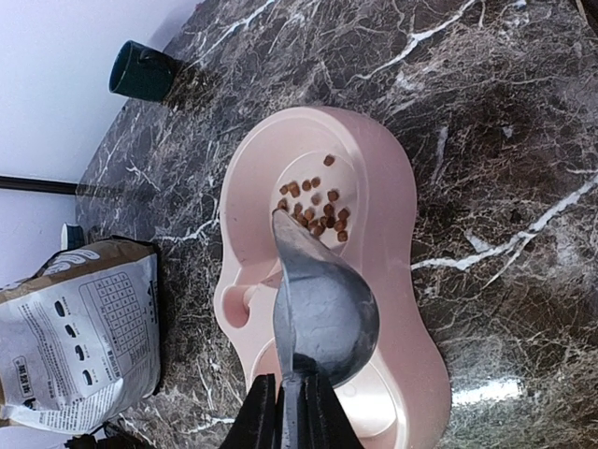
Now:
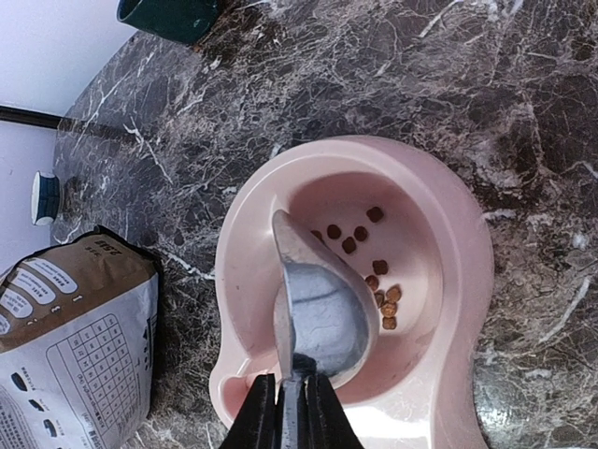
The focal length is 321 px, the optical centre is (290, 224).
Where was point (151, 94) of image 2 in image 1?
[142, 140]
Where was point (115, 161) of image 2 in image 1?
[123, 194]
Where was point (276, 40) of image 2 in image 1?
[204, 83]
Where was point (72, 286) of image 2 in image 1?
[96, 256]
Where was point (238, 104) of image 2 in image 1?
[189, 127]
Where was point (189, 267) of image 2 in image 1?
[174, 238]
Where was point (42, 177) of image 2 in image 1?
[68, 226]
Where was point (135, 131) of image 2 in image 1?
[134, 168]
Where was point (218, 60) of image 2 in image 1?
[176, 105]
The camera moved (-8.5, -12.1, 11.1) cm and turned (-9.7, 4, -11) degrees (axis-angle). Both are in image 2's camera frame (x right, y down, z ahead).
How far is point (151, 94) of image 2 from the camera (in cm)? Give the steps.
Same point in image 1: (142, 140)
Lens distortion: too large to triangulate
Depth ≈ 34.6 cm
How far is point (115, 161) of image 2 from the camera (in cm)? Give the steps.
Same point in image 1: (123, 194)
Lens distortion: too large to triangulate
Depth ≈ 39.5 cm
